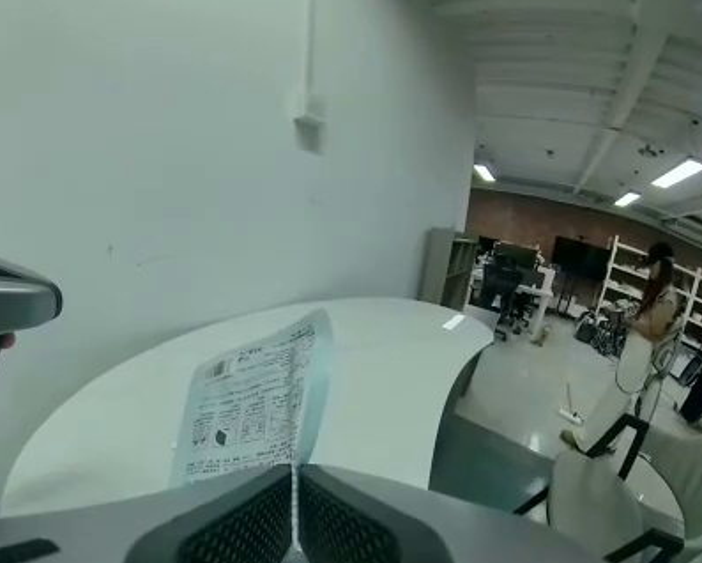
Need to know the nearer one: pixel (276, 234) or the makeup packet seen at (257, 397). The makeup packet seen at (257, 397).
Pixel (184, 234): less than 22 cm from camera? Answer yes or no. No
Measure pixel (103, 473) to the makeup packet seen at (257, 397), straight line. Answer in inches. Roughly 10.8 in in a straight line.
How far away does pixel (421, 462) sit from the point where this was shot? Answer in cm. The camera is 29.7 cm from pixel (421, 462).
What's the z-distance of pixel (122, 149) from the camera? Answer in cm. The depth is 38.7 cm.
